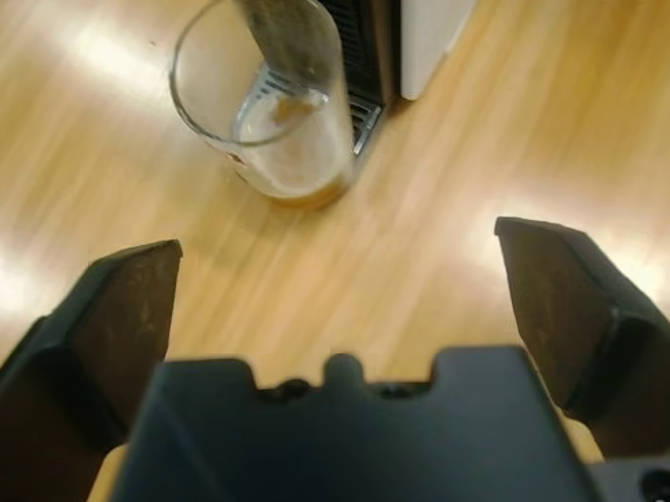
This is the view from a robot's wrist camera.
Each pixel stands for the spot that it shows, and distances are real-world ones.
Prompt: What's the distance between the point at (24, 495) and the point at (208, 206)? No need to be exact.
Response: approximately 23 centimeters

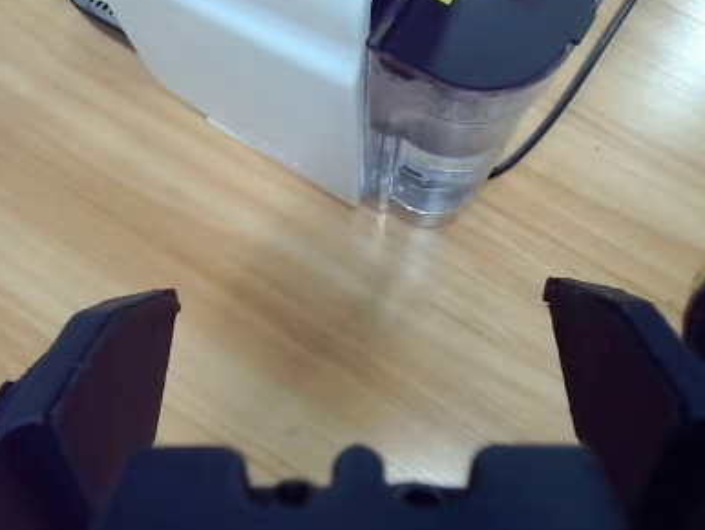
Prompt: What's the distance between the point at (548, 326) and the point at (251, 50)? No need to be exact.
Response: approximately 25 centimeters

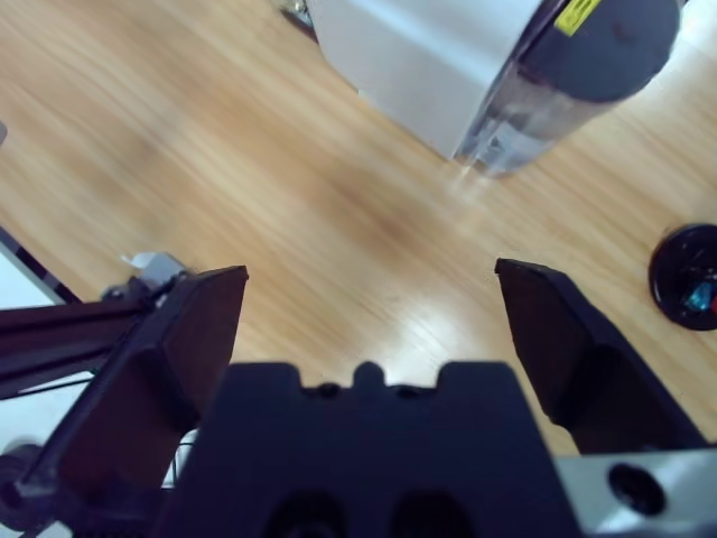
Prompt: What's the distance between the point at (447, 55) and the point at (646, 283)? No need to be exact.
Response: approximately 31 centimeters

